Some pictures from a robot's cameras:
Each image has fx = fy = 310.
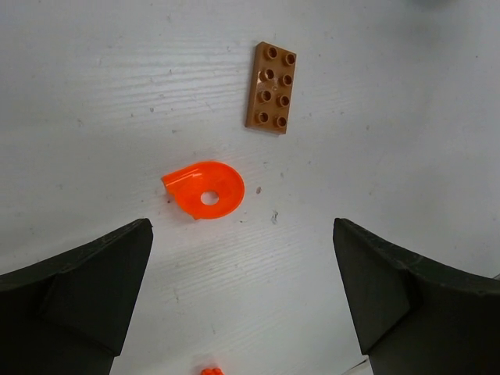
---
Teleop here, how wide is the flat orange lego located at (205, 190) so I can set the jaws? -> 4.7 cm.
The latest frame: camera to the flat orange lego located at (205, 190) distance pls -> 21.8 cm.
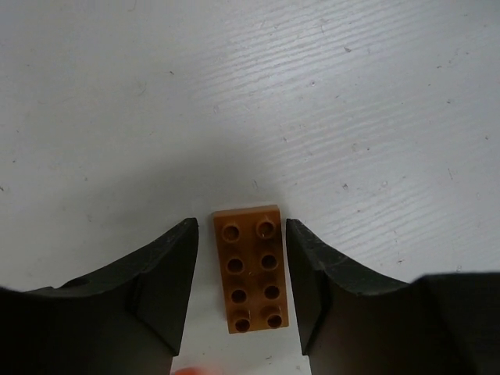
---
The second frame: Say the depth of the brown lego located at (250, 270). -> 15.0 cm.
